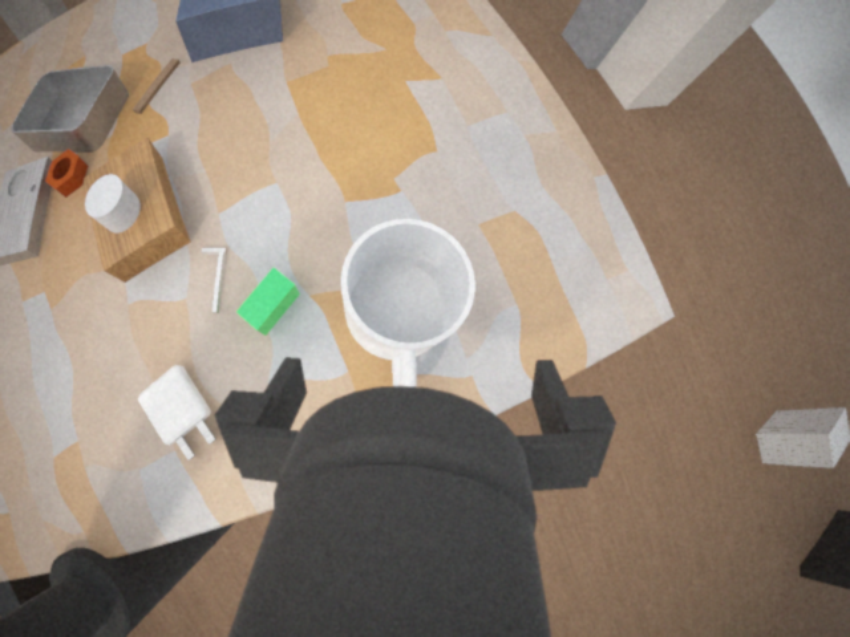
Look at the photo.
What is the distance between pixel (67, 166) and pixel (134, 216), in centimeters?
approximately 15 cm
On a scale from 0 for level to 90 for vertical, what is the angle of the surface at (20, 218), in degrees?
approximately 0°
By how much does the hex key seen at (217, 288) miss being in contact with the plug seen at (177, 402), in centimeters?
approximately 5 cm
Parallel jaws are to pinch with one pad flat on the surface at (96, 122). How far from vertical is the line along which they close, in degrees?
approximately 90°
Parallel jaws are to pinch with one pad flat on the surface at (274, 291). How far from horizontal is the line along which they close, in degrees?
approximately 90°
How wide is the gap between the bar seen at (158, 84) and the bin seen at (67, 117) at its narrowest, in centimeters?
approximately 2 cm
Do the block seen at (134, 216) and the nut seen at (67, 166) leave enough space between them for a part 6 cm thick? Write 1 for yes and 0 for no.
0
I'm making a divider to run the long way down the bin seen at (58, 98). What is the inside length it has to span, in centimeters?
approximately 12 cm
